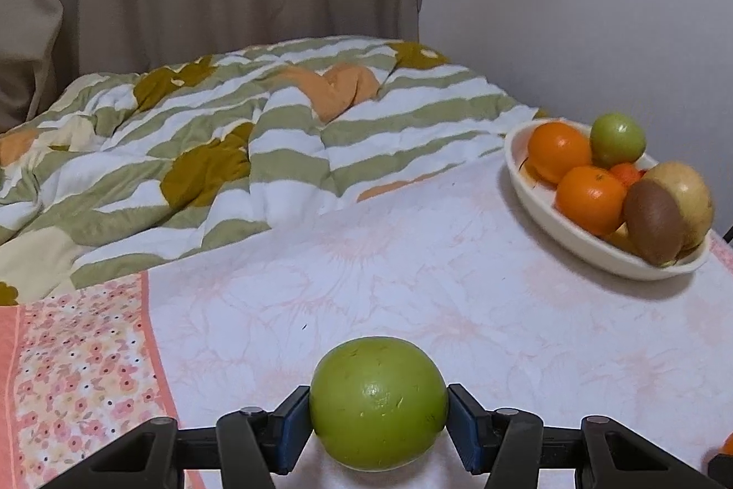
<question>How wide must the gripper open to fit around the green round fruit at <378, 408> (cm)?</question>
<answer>4.7 centimetres</answer>
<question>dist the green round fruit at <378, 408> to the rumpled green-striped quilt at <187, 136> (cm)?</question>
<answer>72.6 centimetres</answer>
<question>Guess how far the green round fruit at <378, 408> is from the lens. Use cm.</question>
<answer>12.8 centimetres</answer>
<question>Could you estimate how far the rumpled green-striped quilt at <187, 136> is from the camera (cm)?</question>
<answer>66.3 centimetres</answer>
